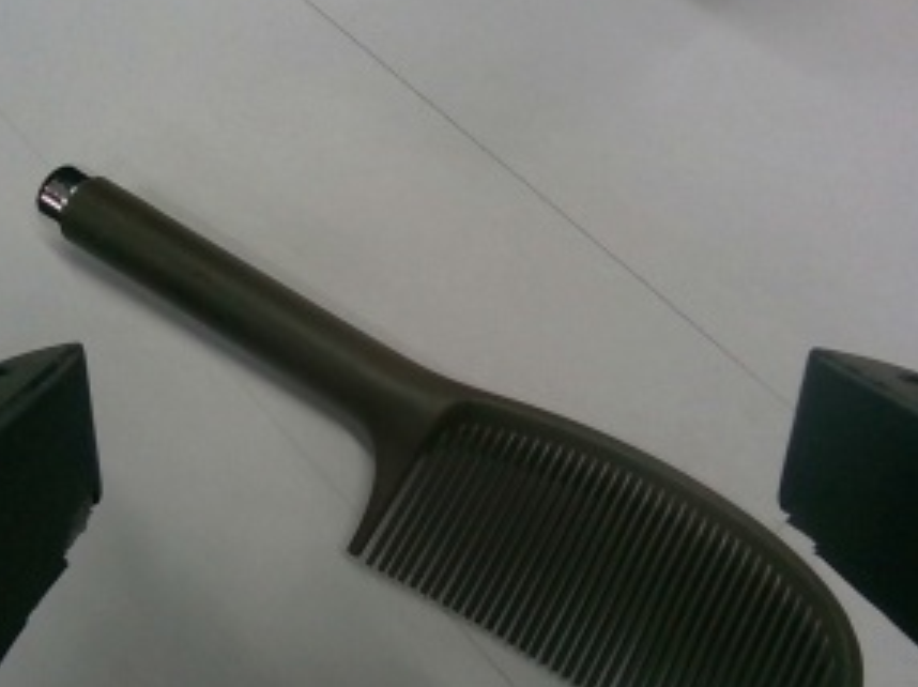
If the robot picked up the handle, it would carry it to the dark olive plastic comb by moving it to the right in the frame.
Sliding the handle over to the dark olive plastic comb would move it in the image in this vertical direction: down.
